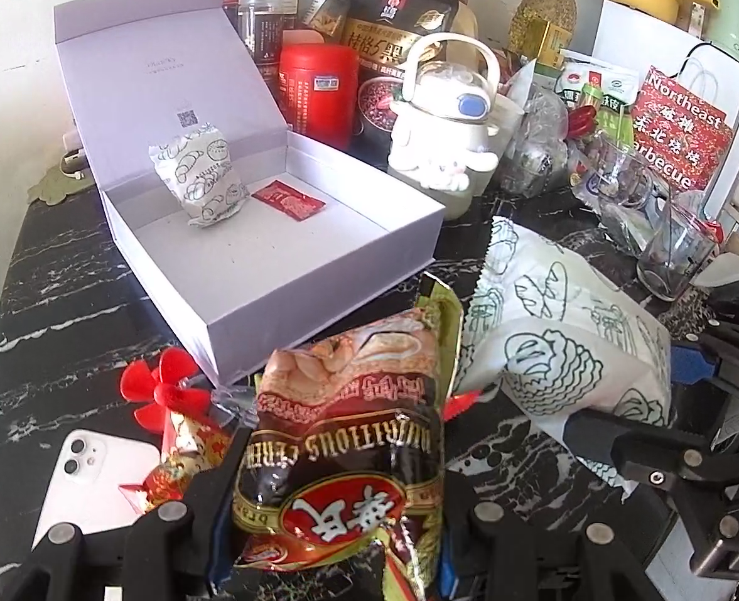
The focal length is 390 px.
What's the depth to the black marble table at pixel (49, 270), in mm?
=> 283 mm
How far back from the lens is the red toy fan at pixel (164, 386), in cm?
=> 19.3 cm
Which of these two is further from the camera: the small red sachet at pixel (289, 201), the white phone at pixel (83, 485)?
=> the small red sachet
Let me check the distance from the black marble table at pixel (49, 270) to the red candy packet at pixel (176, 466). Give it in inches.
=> 10.9 in
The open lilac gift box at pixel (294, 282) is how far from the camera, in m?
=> 0.225 m
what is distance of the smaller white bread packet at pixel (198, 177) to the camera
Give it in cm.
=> 30.8 cm
